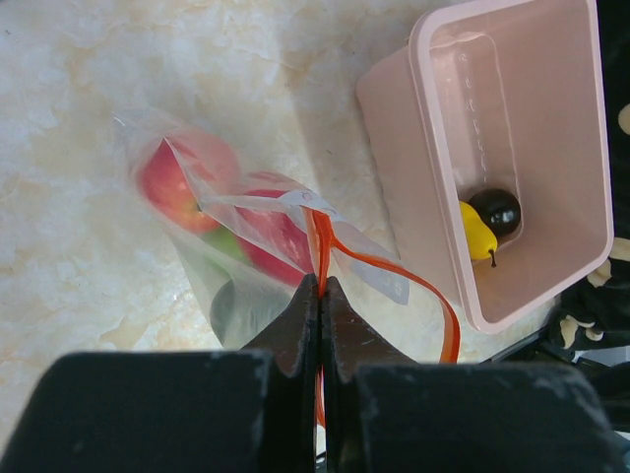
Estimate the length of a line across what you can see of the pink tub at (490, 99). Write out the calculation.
Physical span ≈ 23.4 cm
Edge pixels: (380, 175), (606, 157)
Apparent span = sqrt((606 - 380)^2 + (175 - 157)^2) = 227 px
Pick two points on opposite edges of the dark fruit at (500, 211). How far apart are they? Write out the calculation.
Physical span ≈ 6.3 cm
Edge pixels: (482, 190), (516, 228)
Apparent span = sqrt((516 - 482)^2 + (228 - 190)^2) = 51 px
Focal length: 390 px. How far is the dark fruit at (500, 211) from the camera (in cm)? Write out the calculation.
Depth = focal length * physical span / apparent span = 390 * 6.3 / 51 = 48.2 cm
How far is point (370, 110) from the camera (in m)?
0.406
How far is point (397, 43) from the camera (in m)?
0.438
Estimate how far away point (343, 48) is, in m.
0.413
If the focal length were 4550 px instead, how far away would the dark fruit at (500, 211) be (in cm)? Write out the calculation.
Depth = focal length * physical span / apparent span = 4550 * 6.3 / 51 = 562.1 cm
